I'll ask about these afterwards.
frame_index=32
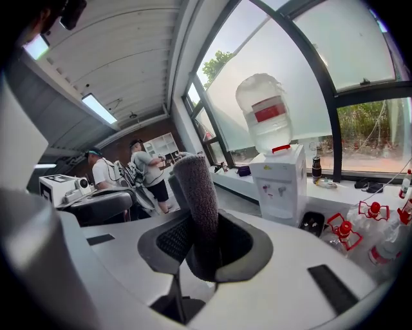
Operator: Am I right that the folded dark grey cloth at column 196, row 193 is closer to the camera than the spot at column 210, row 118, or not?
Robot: Yes.
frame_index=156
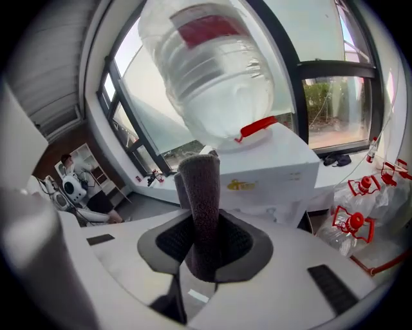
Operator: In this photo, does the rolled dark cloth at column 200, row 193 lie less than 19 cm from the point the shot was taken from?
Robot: Yes.
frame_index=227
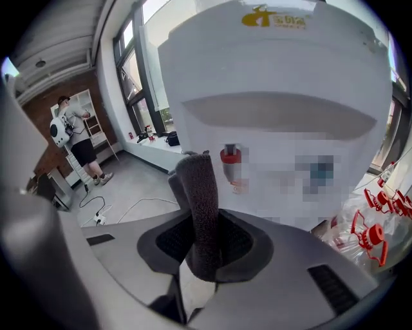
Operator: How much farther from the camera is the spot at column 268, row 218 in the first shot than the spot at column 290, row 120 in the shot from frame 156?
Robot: 10.9 cm.
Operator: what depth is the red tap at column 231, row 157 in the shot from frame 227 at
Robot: About 11.0 cm.
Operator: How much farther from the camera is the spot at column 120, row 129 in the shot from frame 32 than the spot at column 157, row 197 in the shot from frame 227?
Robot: 157.1 cm.
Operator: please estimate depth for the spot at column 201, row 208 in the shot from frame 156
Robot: About 8.7 cm.
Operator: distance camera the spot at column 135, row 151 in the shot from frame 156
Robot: About 182.6 cm.
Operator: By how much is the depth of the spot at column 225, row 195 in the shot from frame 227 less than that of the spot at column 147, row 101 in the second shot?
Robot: 71.6 cm.
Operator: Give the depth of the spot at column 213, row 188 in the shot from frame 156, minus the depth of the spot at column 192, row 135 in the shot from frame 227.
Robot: -6.0 cm.
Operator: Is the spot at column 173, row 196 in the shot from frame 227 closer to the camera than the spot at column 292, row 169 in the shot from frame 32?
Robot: No.
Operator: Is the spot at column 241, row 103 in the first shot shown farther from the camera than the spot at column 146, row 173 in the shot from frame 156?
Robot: No.
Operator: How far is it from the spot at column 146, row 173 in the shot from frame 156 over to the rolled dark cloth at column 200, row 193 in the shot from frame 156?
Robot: About 243.1 cm.
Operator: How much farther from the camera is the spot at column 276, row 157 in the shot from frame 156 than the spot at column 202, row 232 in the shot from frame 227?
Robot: 7.0 cm.
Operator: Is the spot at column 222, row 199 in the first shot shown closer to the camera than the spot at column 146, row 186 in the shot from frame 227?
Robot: No.
